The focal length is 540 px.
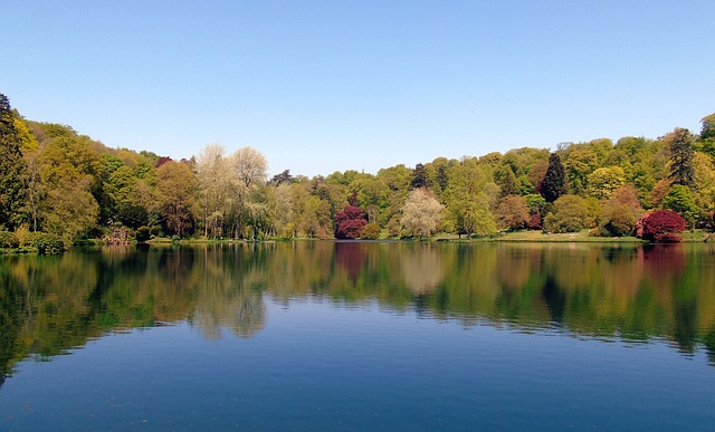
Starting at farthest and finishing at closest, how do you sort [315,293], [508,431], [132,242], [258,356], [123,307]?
[132,242] → [315,293] → [123,307] → [258,356] → [508,431]

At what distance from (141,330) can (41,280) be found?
52.6ft

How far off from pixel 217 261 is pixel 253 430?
37.4m

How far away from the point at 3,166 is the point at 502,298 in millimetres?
52792

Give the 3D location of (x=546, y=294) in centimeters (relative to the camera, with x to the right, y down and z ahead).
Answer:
(966, 399, 2767)

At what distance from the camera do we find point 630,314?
872 inches

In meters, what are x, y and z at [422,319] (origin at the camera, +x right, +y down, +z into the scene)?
(2.53, 4.02, 20.98)

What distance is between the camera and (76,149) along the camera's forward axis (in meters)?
71.1

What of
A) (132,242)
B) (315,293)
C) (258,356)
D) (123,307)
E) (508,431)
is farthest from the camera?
(132,242)

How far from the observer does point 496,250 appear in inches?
2707

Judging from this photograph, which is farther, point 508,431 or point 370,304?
point 370,304

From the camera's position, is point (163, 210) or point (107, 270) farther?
point (163, 210)

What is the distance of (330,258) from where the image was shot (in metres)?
54.6

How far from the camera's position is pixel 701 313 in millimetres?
22094

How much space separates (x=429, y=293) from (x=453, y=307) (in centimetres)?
463

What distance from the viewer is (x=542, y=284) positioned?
104ft

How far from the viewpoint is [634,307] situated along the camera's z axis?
77.5 ft

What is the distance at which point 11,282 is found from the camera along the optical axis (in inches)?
1171

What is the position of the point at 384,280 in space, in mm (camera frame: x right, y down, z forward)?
(1725, 4084, 34188)

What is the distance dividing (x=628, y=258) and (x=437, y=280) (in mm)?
27365

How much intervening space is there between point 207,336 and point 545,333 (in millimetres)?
11422

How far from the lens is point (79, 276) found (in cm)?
3344

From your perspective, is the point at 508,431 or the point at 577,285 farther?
the point at 577,285
